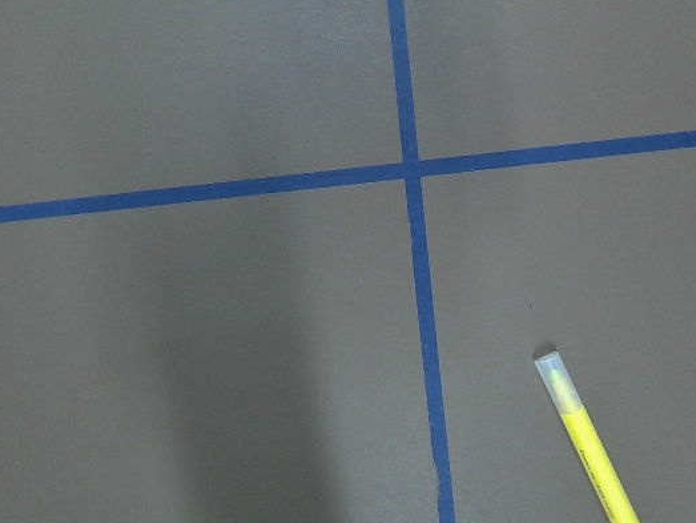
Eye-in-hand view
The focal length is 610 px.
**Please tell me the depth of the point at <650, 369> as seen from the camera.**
Looks like 370 millimetres.

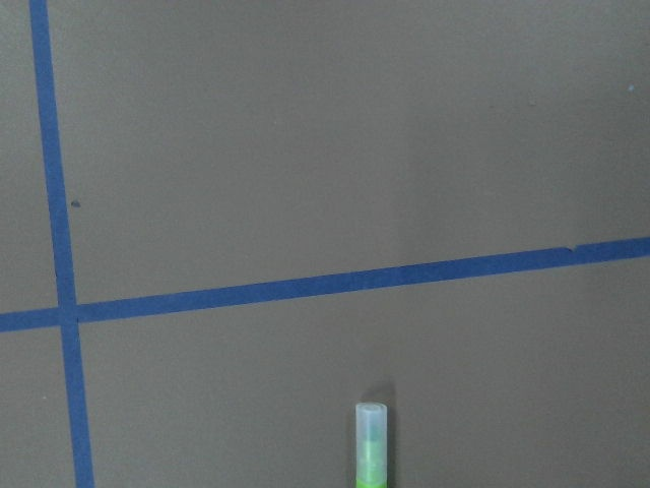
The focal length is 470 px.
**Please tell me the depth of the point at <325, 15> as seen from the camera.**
Looks like 253 millimetres.

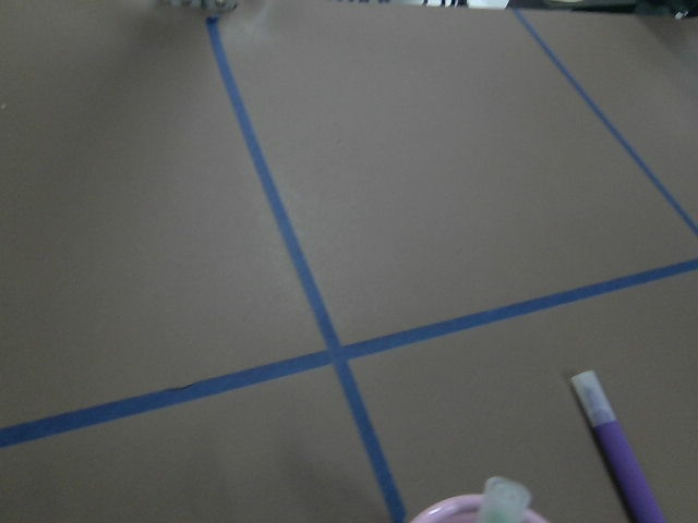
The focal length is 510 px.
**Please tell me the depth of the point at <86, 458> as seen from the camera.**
Looks like 283 millimetres.

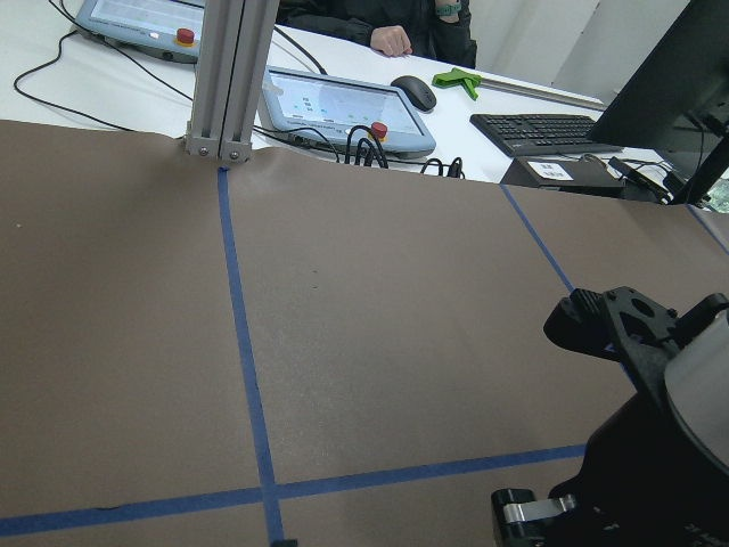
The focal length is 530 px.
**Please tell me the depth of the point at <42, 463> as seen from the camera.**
Looks like 318 millimetres.

